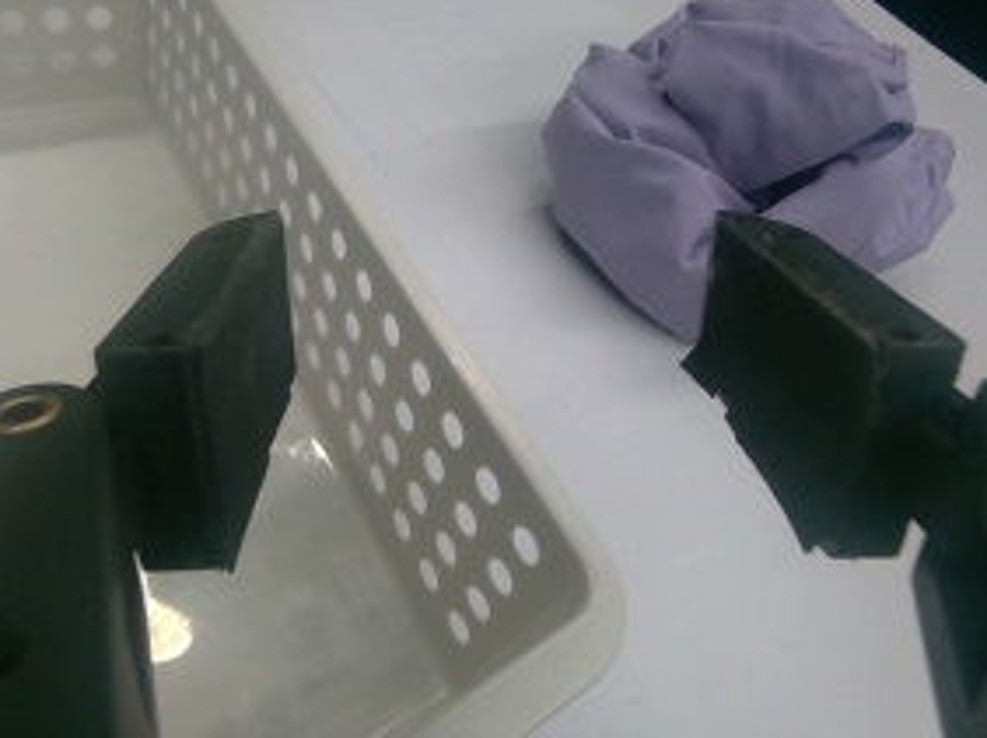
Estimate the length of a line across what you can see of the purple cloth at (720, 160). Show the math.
Real span: about 15.2 cm
Edges: (561, 220), (909, 91)
Span in pixels = sqrt((909 - 561)^2 + (220 - 91)^2) = 371 px
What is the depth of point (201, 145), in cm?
27.1
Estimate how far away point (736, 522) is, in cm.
26.0
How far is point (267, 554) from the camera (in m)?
0.21
